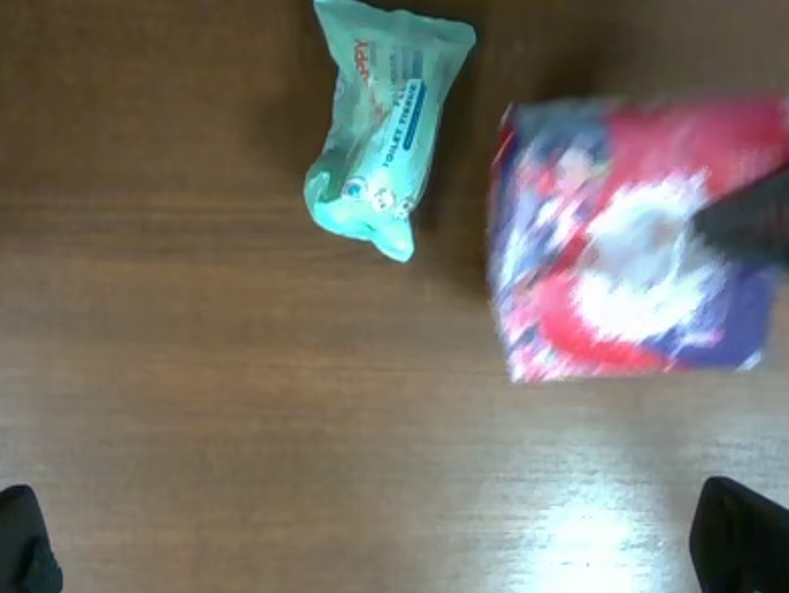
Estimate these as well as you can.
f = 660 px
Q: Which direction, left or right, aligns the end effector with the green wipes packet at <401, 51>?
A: Right
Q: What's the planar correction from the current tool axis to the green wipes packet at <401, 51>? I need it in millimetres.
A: Right 13 millimetres, up 35 millimetres
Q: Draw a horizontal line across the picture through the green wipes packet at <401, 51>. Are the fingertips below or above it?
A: Below
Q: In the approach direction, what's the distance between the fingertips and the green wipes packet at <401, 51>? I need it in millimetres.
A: 260 millimetres
